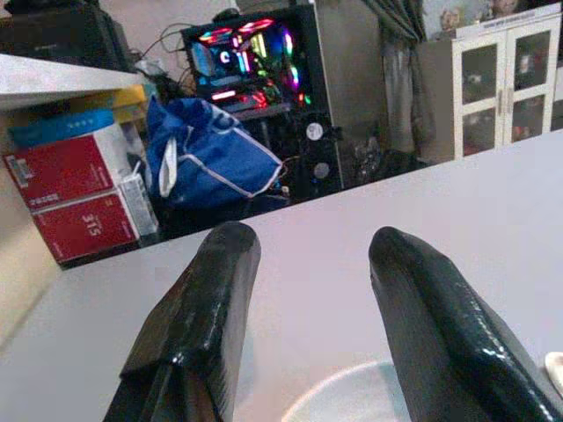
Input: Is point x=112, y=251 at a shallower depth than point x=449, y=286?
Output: No.
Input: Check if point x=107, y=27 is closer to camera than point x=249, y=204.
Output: No.
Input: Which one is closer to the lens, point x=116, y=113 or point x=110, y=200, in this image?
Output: Point x=110, y=200.
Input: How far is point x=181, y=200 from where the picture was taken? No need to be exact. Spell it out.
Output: Seventy-four centimetres.
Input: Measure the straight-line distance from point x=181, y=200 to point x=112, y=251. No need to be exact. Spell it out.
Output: Sixteen centimetres.
